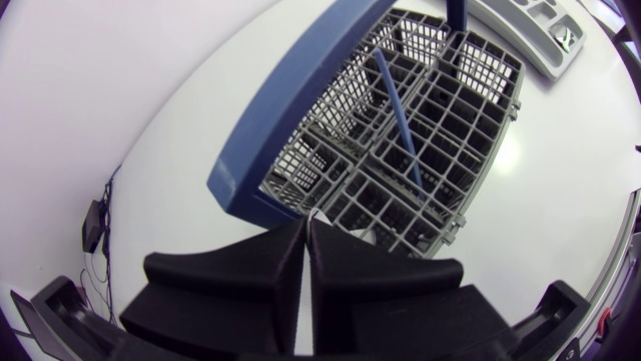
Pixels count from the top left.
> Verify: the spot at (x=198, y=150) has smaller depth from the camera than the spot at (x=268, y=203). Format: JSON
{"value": false}
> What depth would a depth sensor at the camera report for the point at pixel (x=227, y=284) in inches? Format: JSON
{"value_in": 1.4}
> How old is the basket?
Can't tell from the photo.
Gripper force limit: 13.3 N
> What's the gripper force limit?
13.3 N
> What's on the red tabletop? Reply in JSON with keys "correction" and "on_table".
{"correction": "the tabletop is white, not red", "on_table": ["basket", "grey tray"]}
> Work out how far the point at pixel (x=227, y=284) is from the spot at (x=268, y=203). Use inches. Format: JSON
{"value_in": 1.9}
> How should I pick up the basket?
Lift it upright, keeping it level.
